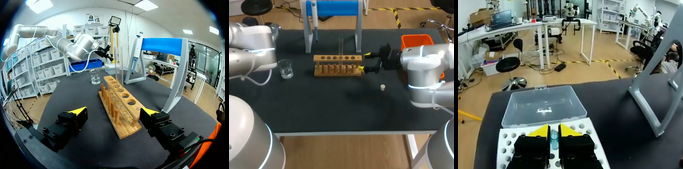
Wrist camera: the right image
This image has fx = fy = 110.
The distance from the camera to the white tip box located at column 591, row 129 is 0.14 metres.
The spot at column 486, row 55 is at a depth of 1.35 metres.
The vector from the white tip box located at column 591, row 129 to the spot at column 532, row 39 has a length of 3.39 metres.
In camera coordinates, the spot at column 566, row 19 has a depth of 1.38 metres.
